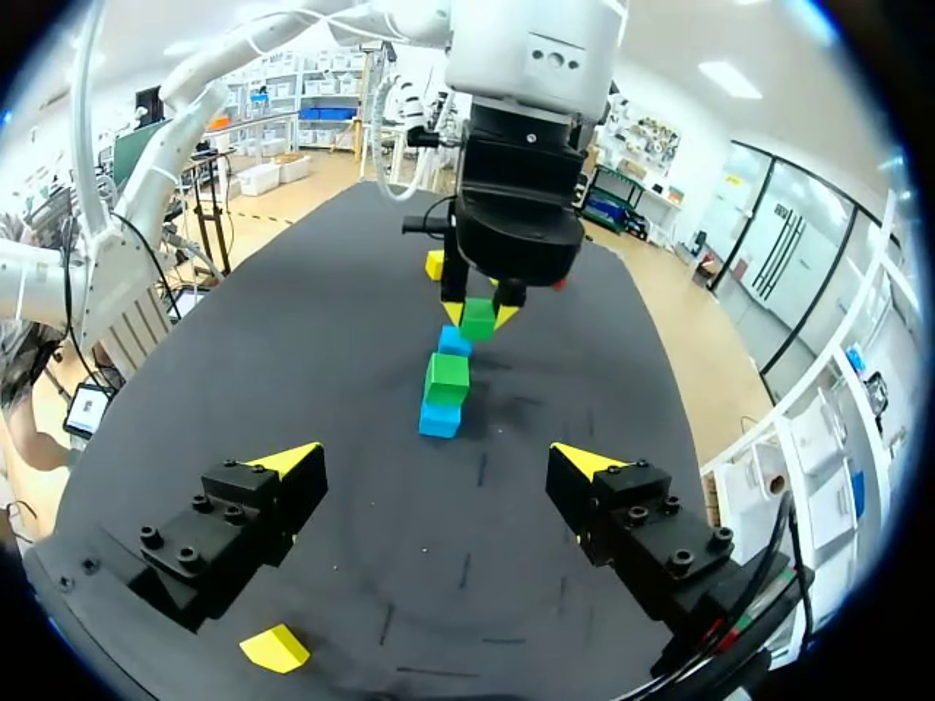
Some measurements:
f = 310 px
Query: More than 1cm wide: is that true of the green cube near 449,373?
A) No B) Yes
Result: B)
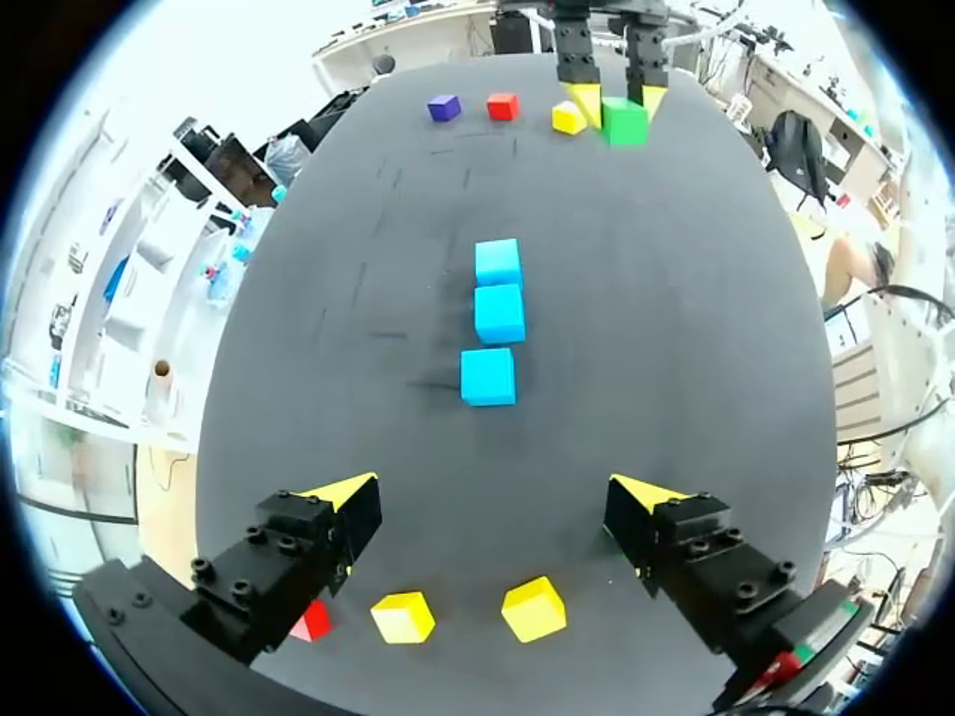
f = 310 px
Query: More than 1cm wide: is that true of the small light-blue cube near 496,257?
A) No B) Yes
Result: B)
